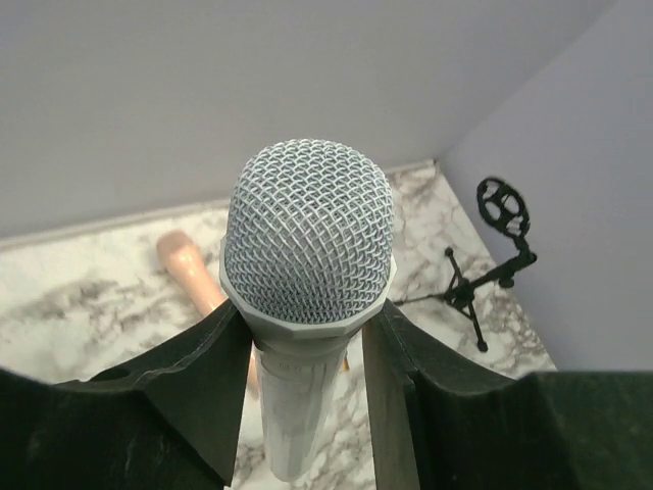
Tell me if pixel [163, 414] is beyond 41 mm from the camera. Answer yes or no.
yes
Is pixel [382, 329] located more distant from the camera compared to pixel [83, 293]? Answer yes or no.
no
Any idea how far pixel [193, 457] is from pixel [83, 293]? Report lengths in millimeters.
460 mm
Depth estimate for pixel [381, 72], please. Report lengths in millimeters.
488 mm
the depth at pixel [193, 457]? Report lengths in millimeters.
78 mm
